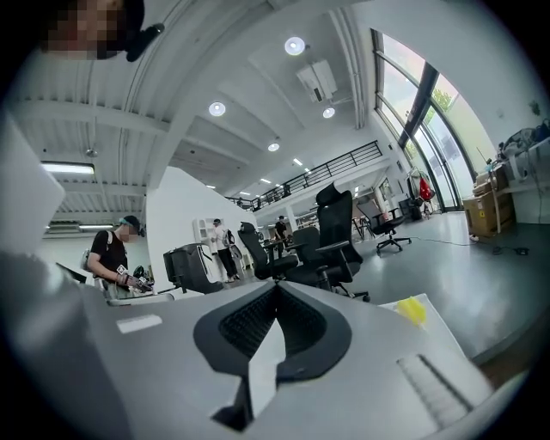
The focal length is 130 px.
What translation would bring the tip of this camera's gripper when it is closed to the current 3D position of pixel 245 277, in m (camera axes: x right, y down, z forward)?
(-0.812, 1.469, 3.003)

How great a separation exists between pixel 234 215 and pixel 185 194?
188.8 centimetres

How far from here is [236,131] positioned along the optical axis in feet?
17.15

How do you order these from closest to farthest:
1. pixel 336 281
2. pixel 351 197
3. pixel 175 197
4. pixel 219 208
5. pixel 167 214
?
1. pixel 336 281
2. pixel 351 197
3. pixel 167 214
4. pixel 175 197
5. pixel 219 208

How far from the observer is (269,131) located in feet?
18.79

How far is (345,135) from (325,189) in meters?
5.79

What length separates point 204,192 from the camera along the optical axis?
395.3cm

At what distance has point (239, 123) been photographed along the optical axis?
4.90 m

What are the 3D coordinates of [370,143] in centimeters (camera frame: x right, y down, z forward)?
(403.6, -323.2, 443.2)

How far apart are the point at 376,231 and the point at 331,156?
15.821ft

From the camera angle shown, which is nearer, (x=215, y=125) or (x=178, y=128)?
(x=178, y=128)

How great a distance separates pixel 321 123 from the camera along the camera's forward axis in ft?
17.49

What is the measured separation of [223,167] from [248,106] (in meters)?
4.07

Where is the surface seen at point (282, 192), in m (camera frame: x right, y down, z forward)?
(0.289, -1.435, 7.369)

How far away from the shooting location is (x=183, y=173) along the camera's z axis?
3463 millimetres

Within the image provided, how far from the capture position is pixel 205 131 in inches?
187.90

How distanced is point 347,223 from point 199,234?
3534 mm

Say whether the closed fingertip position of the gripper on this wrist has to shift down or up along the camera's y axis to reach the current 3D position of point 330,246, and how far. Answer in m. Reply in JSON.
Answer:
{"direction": "down", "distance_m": 0.116}

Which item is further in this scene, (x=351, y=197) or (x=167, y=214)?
(x=167, y=214)

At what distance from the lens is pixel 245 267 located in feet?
14.04

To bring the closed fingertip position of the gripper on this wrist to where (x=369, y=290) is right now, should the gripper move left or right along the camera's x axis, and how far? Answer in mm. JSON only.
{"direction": "right", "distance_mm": 935}

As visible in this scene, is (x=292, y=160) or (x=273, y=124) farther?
(x=292, y=160)

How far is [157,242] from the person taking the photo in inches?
84.37

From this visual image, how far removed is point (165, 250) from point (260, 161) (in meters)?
6.52

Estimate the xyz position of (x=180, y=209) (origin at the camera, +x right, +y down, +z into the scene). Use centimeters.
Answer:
(-262.4, -23.2, 302.5)

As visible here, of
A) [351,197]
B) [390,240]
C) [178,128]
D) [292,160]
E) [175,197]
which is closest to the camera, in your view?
[351,197]

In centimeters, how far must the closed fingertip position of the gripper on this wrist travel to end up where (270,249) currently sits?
134.4
